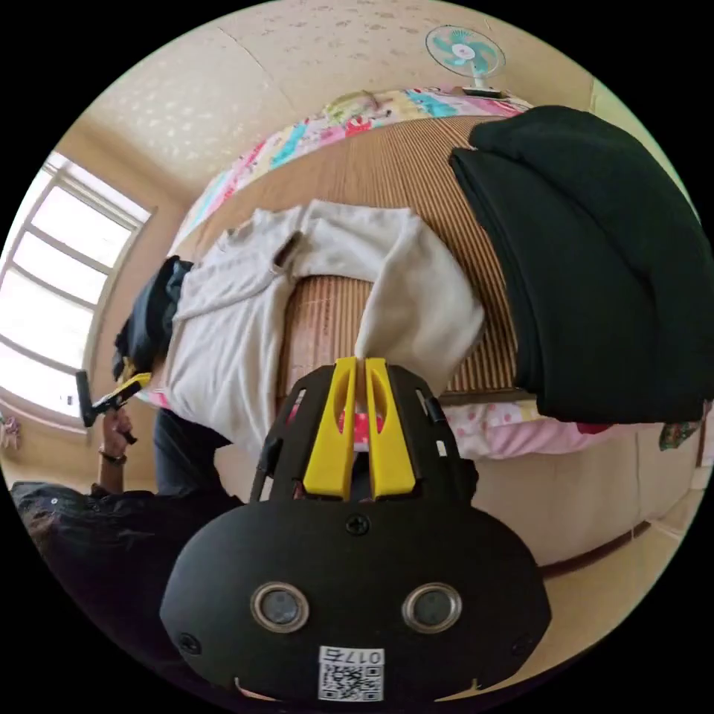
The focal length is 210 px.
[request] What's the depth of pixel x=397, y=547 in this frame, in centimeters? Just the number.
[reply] 3.8
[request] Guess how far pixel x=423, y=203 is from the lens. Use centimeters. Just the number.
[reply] 26.7
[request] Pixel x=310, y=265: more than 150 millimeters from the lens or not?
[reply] Yes.
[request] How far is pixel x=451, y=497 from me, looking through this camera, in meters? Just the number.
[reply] 0.054
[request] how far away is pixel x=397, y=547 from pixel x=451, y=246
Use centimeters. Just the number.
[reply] 30.1
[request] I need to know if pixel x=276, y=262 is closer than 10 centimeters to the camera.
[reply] No.
